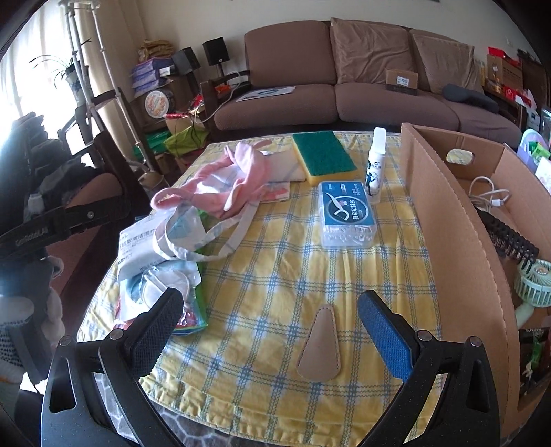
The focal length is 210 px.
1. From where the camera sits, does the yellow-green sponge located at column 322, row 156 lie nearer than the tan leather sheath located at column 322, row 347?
Nope.
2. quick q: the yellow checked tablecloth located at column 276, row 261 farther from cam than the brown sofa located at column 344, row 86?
Nope.
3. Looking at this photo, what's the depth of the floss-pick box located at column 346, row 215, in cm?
21.1
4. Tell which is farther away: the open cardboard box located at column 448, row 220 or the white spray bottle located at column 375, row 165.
white spray bottle
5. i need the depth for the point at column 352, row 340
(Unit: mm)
149
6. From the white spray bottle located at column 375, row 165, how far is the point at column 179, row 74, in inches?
69.3
